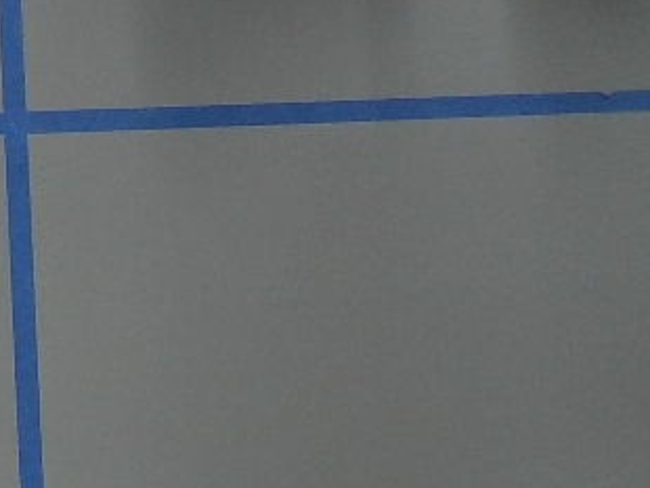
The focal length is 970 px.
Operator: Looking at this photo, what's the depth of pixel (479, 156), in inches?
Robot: 18.0
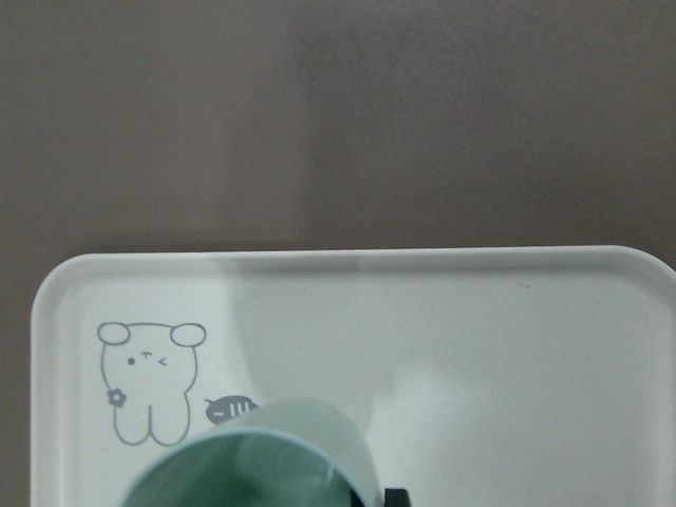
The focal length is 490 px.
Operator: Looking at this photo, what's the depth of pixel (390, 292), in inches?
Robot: 9.0
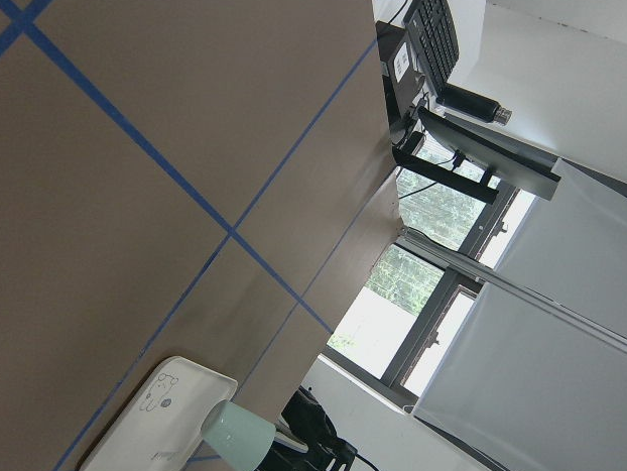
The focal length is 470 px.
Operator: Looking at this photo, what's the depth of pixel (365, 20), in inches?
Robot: 28.0
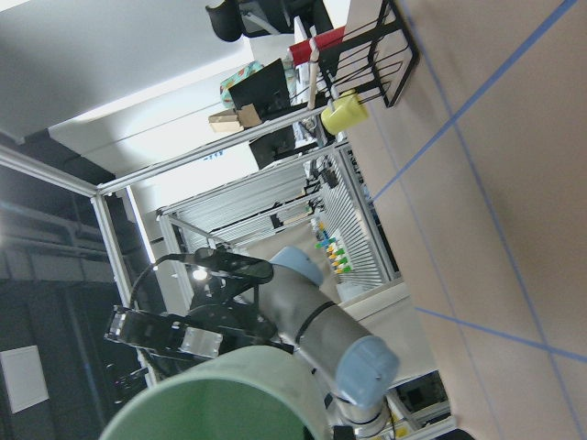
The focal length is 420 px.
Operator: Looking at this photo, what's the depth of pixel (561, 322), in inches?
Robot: 22.7
